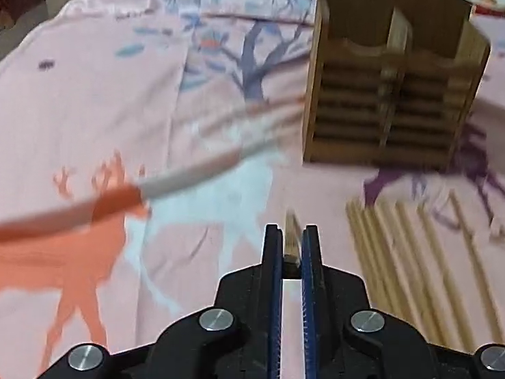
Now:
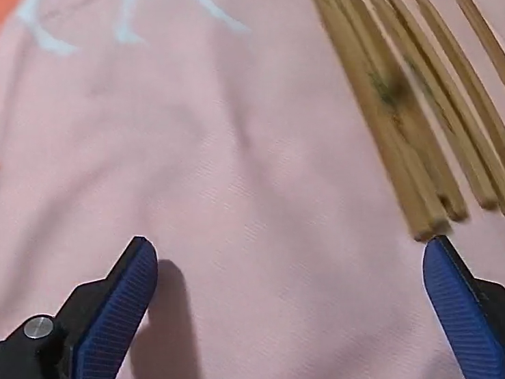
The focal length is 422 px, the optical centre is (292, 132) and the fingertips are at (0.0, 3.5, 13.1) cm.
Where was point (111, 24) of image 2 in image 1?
[210, 289]
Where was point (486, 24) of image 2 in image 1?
[491, 300]
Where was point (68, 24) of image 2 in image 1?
[174, 282]
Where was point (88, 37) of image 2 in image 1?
[193, 299]
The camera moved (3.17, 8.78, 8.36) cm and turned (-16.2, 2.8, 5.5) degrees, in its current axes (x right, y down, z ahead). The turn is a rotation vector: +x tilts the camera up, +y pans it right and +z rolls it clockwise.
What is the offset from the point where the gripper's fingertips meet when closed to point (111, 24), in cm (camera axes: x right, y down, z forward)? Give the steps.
Match in image 1: (210, 289)
Lens distortion: too large to triangulate
Depth ≈ 19.4 cm
Right of the camera ≈ -9.1 cm
Down from the camera ≈ -5.5 cm
From the fingertips = (right, down, depth) − fingertips = (-9.1, -5.5, 19.4) − (0.0, 3.5, 13.1) = (-9.1, -9.0, 6.3) cm
Is that point where the fingertips would close? no
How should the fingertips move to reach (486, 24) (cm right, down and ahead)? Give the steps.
Match in image 1: (491, 300)
Lens distortion: too large to triangulate
Depth ≈ 21.7 cm
Right of the camera ≈ 11.1 cm
Down from the camera ≈ -6.1 cm
From the fingertips = (right, down, depth) − fingertips = (11.1, -6.1, 21.7) − (0.0, 3.5, 13.1) = (11.1, -9.6, 8.6) cm
Is that point where the fingertips would close? no
